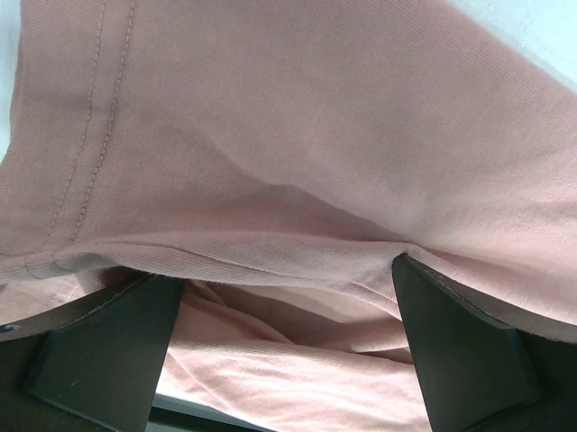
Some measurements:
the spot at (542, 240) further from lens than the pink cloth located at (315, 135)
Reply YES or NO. YES
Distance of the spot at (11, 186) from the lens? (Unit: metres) Around 0.108 m
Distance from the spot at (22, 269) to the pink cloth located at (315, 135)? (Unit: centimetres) Around 9.9 cm
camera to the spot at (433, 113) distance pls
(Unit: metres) Around 0.112 m
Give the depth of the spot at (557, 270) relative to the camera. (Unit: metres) Around 0.149 m
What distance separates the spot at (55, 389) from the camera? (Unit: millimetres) Around 70 mm
